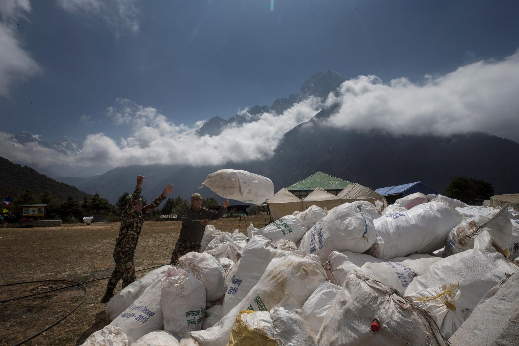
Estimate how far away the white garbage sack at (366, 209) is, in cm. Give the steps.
Edge pixels: (352, 202), (380, 216)
True size ≈ 45.8 cm
Size in pixels = √((380 - 352)² + (216 - 202)²) = 31 px
Focal length ≈ 240 px
Distance = focal length · true size / size in pixels = 240 · 45.8 / 31 = 354.6 cm
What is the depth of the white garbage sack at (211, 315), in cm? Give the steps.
Edge pixels: (221, 305), (202, 329)
True size ≈ 26.7 cm
Size in pixels = √((221 - 202)² + (329 - 305)²) = 31 px
Distance = focal length · true size / size in pixels = 240 · 26.7 / 31 = 206.7 cm
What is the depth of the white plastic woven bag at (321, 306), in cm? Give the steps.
Edge pixels: (339, 286), (315, 334)
True size ≈ 34.0 cm
Size in pixels = √((339 - 315)² + (334 - 286)²) = 54 px
Distance = focal length · true size / size in pixels = 240 · 34.0 / 54 = 151.1 cm
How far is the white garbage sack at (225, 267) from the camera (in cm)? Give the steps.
Edge pixels: (218, 258), (227, 274)
True size ≈ 22.9 cm
Size in pixels = √((227 - 218)² + (274 - 258)²) = 18 px
Distance = focal length · true size / size in pixels = 240 · 22.9 / 18 = 305.3 cm
